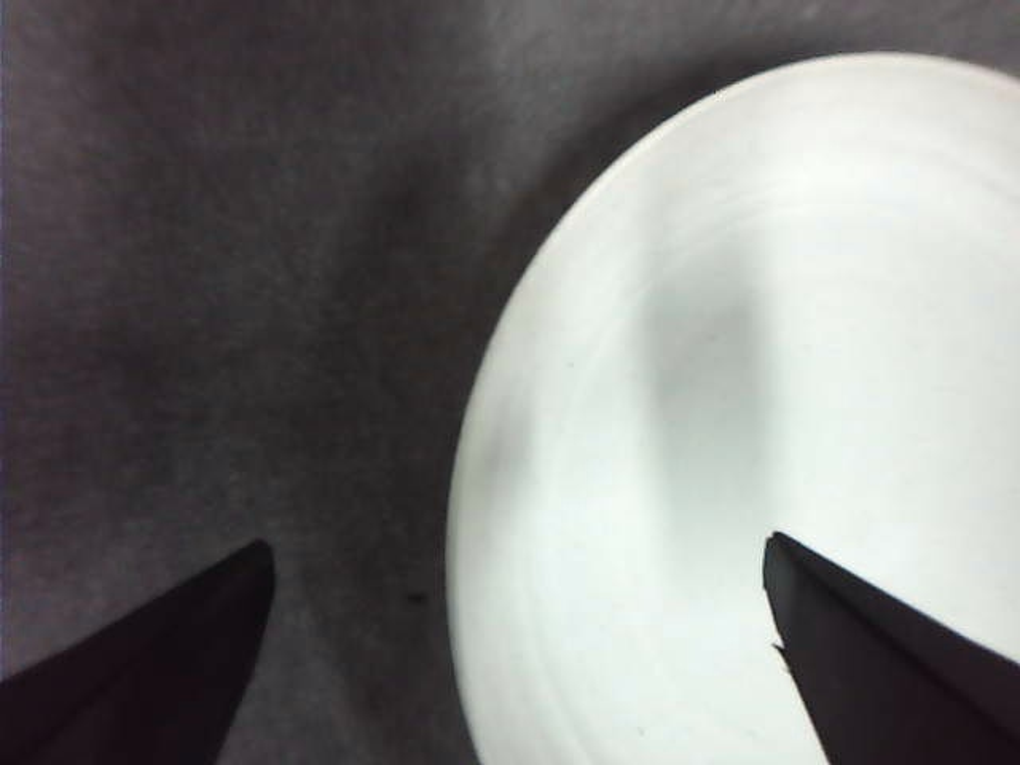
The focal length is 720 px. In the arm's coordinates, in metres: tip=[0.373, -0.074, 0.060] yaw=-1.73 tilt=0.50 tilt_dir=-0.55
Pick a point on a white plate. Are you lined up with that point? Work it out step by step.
White plate: pixel (759, 338)
Where the gripper would land: (507, 544)
Offset right in the image ≈ 0.063 m
Offset up in the image ≈ 0.045 m
Image right, in the arm's axes = (cos(yaw), sin(yaw)) = (cos(-1.73), sin(-1.73)) = (-0.159, -0.987)
Image up, in the arm's axes = (-sin(yaw), cos(yaw)) = (0.987, -0.159)
Move = offset right * image right + offset up * image up = 0.063 * (-0.159, -0.987) + 0.045 * (0.987, -0.159) = (0.034, -0.069) m
Goal = tip + move = (0.373, -0.074) + (0.034, -0.069) = (0.407, -0.143) m
Distance to move = sqrt(0.034^2 + (-0.069)^2) = 0.077 m
Lined up (within 0.02 m)? 0.077 >= 0.02, so no
